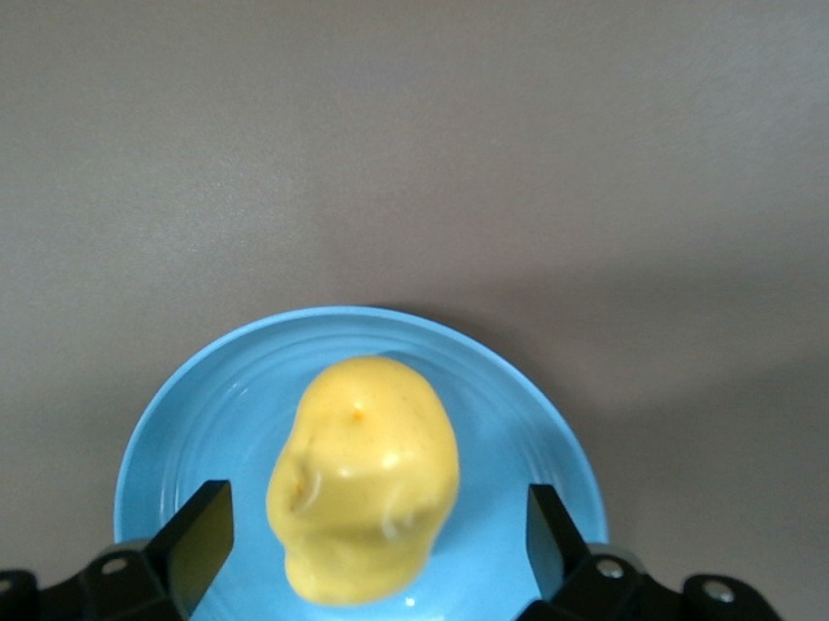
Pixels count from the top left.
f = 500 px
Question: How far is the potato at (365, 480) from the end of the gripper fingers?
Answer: approx. 0.8 cm

